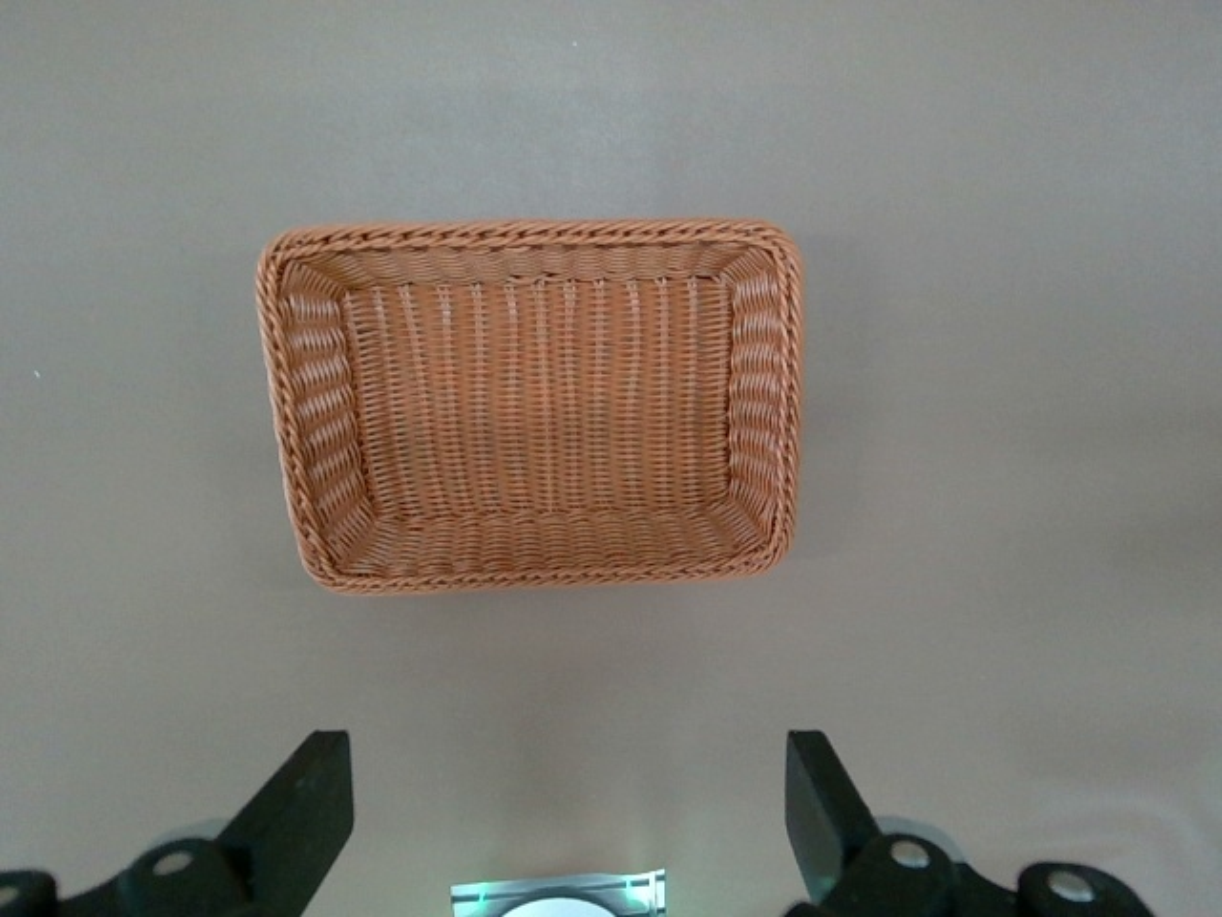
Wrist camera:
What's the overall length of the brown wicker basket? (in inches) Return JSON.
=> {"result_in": 13.3}
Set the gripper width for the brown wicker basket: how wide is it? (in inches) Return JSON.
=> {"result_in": 9.5}
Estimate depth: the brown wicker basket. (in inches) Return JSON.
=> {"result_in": 21.2}
